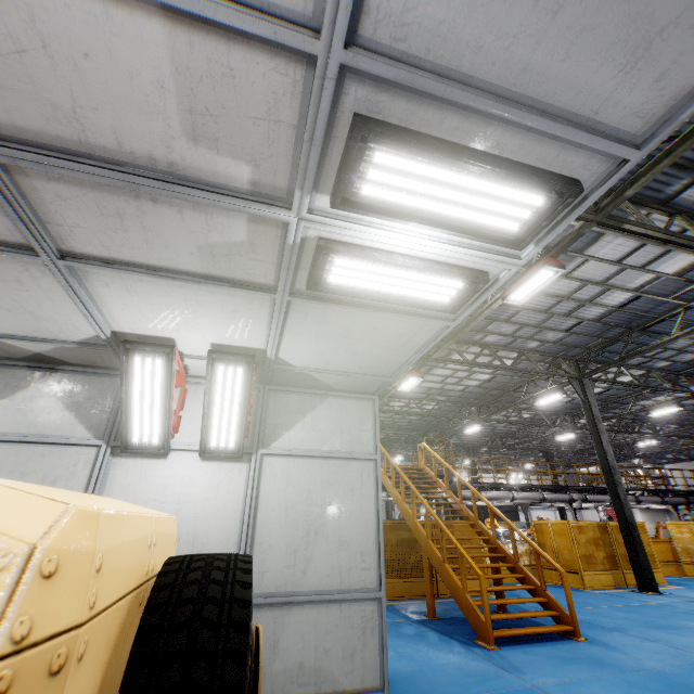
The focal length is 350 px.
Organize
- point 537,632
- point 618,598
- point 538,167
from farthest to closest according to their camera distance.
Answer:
point 618,598 → point 537,632 → point 538,167

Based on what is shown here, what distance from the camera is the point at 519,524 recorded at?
28.3 meters

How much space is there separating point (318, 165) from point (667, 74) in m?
1.92

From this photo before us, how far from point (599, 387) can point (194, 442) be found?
22293 mm

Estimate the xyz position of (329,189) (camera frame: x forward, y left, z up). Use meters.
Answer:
(2.43, 0.13, 1.10)

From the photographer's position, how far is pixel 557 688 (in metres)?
5.14

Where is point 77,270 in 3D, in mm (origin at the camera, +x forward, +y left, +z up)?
(3227, 2506, 711)

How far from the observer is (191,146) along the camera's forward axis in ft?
7.07

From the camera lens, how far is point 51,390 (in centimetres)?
491

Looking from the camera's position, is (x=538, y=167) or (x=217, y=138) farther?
(x=538, y=167)

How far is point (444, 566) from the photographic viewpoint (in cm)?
853

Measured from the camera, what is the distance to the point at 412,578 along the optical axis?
11344 mm

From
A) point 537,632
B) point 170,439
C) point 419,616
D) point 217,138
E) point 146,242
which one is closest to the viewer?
point 217,138

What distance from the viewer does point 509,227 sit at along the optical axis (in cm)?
261

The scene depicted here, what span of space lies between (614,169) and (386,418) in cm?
2449

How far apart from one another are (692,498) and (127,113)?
109 ft

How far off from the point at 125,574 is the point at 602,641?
10.0 m

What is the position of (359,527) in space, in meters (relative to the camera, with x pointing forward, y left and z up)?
(5.23, -0.19, -2.72)

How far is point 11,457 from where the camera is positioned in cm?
447

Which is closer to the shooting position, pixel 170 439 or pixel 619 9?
pixel 619 9

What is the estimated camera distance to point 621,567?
13508 millimetres

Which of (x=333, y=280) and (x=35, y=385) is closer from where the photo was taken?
(x=333, y=280)

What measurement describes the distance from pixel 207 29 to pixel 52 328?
406 centimetres
